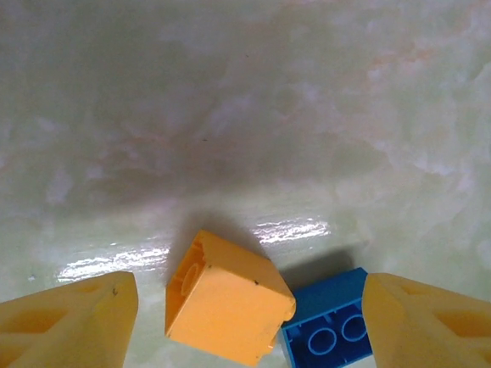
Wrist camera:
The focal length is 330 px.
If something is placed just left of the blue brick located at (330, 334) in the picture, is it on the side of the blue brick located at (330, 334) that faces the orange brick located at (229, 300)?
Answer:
yes
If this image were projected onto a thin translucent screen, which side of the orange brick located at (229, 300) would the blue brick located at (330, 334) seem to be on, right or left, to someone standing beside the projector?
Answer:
right
